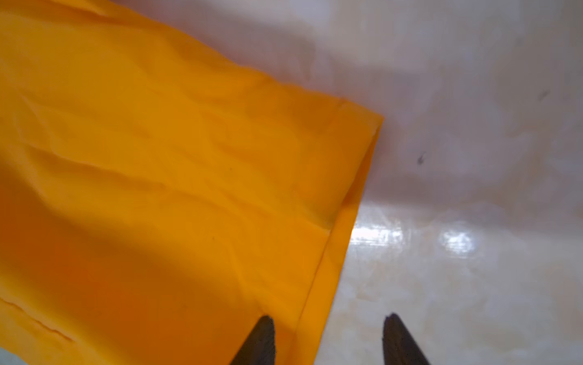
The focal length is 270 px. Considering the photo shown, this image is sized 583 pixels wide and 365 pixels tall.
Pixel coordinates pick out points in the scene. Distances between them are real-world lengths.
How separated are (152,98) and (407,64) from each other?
0.11 m

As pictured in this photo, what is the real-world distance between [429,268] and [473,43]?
0.09 meters

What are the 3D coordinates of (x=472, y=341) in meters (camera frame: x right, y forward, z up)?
(0.091, 0.129, -0.075)

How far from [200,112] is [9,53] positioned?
0.09 metres

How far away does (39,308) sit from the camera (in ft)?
0.59

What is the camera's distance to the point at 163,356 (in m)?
0.18

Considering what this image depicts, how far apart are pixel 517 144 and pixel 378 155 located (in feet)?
0.18

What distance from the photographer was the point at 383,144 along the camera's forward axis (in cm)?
11.6

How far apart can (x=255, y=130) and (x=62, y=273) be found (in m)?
0.15

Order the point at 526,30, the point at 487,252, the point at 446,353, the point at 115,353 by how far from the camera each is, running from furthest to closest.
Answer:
1. the point at 115,353
2. the point at 446,353
3. the point at 487,252
4. the point at 526,30

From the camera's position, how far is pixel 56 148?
164mm

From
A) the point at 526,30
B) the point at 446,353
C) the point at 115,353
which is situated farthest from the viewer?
the point at 115,353

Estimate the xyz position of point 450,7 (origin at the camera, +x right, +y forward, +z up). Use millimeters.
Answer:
(59, 92, 60)

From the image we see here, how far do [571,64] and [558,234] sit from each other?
6.3 cm

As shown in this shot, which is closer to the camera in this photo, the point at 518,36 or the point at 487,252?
the point at 518,36

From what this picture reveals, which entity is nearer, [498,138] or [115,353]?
[498,138]

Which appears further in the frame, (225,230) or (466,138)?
(225,230)

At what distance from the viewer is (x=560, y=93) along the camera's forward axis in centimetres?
8.7

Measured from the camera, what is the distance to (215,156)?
0.13 metres

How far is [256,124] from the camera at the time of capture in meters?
0.11

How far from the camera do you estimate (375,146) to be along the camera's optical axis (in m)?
0.12

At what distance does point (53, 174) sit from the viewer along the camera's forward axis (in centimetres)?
17.2

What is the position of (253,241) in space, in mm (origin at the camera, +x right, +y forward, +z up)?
(-19, 151, -29)
